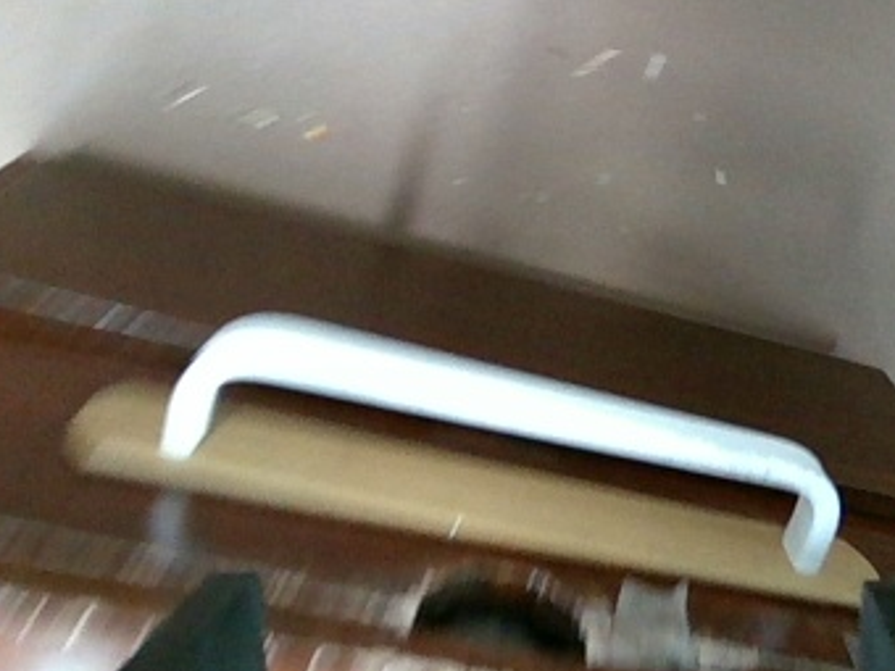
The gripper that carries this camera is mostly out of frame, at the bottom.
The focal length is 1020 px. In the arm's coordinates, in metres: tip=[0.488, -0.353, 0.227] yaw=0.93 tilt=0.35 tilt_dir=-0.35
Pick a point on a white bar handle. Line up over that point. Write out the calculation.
White bar handle: pixel (504, 406)
Going straight down, the gripper lands at: (522, 397)
Gap right in the picture: about -0.005 m
Gap up in the picture: about -0.002 m
Picture right, in the arm's axes = (cos(yaw), sin(yaw)) = (cos(0.93), sin(0.93)) = (0.598, 0.802)
Picture up, in the arm's axes = (-sin(yaw), cos(yaw)) = (-0.802, 0.598)
Move = gap right * picture right + gap up * picture up = -0.005 * (0.598, 0.802) + (-0.002) * (-0.802, 0.598) = (-0.001, -0.005) m
New position = tip + move = (0.488, -0.353) + (-0.001, -0.005) = (0.487, -0.358) m
Distance to move = sqrt((-0.001)^2 + (-0.005)^2) = 0.005 m
Lined up before moving (within 0.02 m)? 0.005 < 0.02, so yes
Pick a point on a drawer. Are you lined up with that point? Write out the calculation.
Drawer: pixel (438, 482)
Going straight down, the gripper lands at: (522, 397)
Gap right in the picture: about -0.022 m
Gap up in the picture: about -0.021 m
Picture right, in the arm's axes = (cos(yaw), sin(yaw)) = (cos(0.93), sin(0.93)) = (0.598, 0.802)
Picture up, in the arm's axes = (-sin(yaw), cos(yaw)) = (-0.802, 0.598)
Move = gap right * picture right + gap up * picture up = -0.022 * (0.598, 0.802) + (-0.021) * (-0.802, 0.598) = (0.004, -0.030) m
New position = tip + move = (0.488, -0.353) + (0.004, -0.030) = (0.492, -0.383) m
Distance to move = sqrt(0.004^2 + (-0.030)^2) = 0.030 m
Lined up (within 0.02 m)? 0.030 >= 0.02, so no
